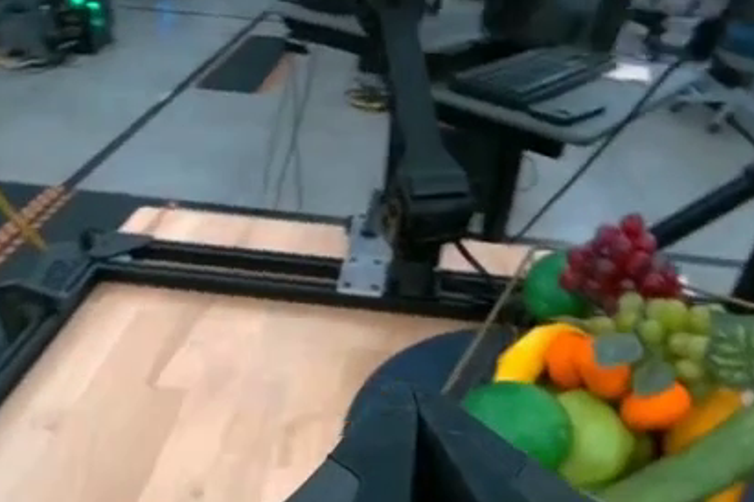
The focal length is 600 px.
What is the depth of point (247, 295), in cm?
68.1
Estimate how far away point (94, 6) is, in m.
4.318
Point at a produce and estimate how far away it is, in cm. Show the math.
Position in the image: (517, 409)
Edges: (484, 385), (571, 448)
Span in pixels = √((571 - 484)² + (448 - 385)²) = 107 px
Real span ≈ 6.5 cm
Depth = focal length · real span / span in pixels = 600 · 6.5 / 107 = 36.4 cm
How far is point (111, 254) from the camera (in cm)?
70.1
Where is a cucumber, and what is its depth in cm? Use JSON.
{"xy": [668, 488], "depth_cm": 35.9}
